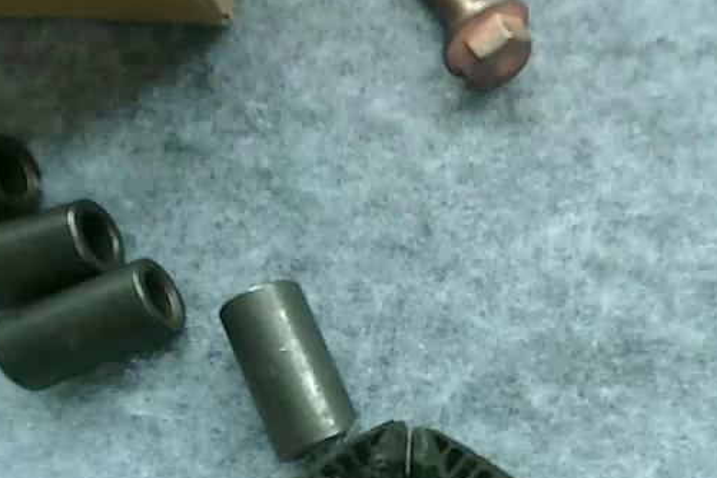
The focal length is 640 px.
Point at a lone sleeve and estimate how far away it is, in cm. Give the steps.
Position in the image: (285, 369)
Opposite edges: (256, 288), (321, 448)
Span in pixels = sqrt((321 - 256)**2 + (448 - 288)**2) = 173 px
Actual span ~ 3.5 cm
Distance = focal length * actual span / span in pixels = 640 * 3.5 / 173 = 12.9 cm
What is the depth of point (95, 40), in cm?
15.9
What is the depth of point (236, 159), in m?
0.151
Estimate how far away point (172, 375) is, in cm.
14.4
